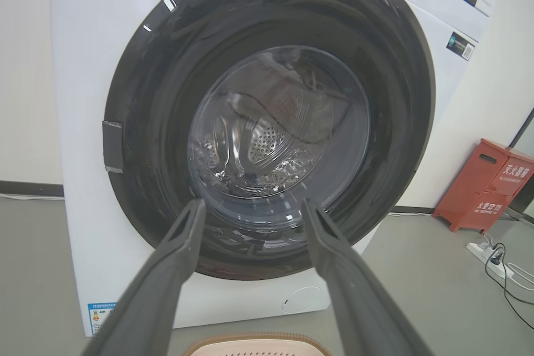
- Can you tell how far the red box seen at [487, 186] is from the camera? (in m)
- 1.058 m or so.
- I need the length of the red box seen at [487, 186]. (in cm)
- Somewhere around 43.8 cm.
